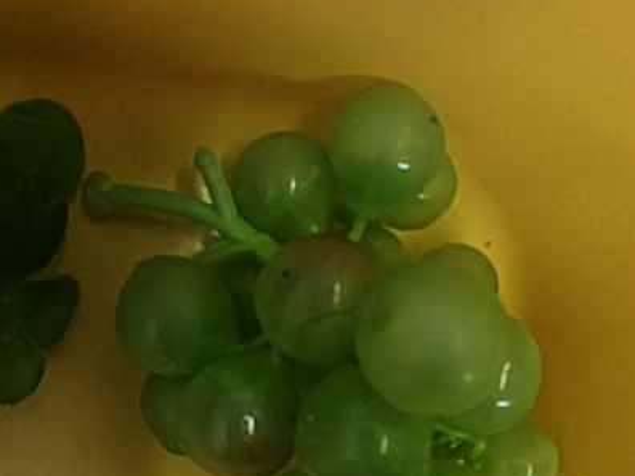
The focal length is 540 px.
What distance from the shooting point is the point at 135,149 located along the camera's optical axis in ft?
0.310

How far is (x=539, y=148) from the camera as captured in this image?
8.4 centimetres

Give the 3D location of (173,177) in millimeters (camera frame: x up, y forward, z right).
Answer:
(11, 96, -26)

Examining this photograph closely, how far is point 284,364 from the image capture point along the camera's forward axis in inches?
3.01

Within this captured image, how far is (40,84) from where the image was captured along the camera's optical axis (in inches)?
3.35

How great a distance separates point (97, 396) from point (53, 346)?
1.3cm

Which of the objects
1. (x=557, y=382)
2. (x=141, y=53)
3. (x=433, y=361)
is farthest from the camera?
(x=557, y=382)

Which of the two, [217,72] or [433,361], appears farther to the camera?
[217,72]

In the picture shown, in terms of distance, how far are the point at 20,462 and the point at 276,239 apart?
2.63 inches

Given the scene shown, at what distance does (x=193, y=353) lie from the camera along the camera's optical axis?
0.077 meters

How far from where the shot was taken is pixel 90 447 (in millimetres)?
93

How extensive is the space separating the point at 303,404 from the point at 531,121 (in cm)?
5.5

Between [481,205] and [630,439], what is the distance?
0.055 m

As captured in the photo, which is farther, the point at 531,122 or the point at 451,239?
the point at 451,239

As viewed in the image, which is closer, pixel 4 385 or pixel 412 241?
pixel 4 385

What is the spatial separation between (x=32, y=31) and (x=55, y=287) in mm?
46

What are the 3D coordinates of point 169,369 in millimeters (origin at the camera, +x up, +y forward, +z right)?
(-19, 78, -23)

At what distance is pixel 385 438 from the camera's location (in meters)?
0.064

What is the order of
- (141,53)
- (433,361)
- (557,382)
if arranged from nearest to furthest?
(433,361), (141,53), (557,382)

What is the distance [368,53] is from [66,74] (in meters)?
0.051

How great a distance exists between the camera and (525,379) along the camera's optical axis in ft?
0.234

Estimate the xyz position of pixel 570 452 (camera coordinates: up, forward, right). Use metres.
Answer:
(-0.042, 0.093, 0.050)

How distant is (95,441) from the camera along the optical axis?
0.306ft
